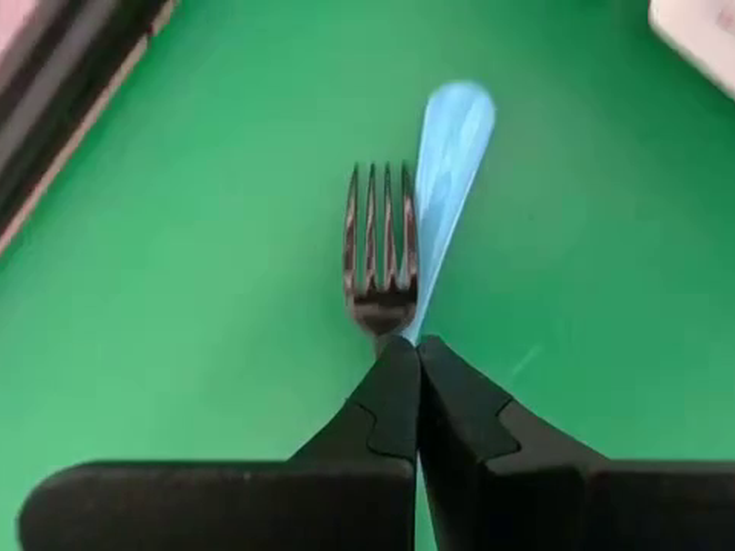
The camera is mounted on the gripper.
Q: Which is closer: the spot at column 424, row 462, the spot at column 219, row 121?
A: The spot at column 424, row 462
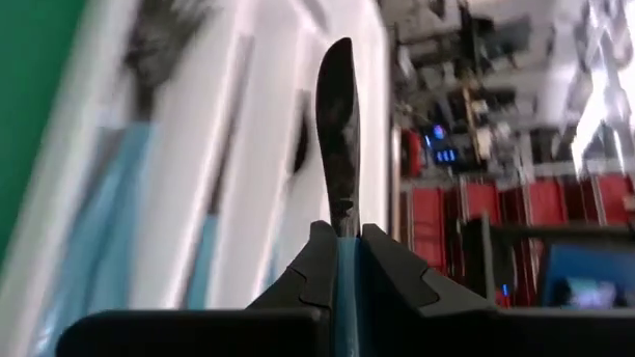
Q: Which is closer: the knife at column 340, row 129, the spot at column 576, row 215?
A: The knife at column 340, row 129
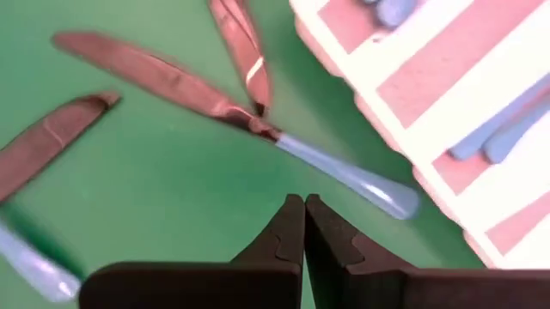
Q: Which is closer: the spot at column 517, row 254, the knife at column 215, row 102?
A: The knife at column 215, row 102
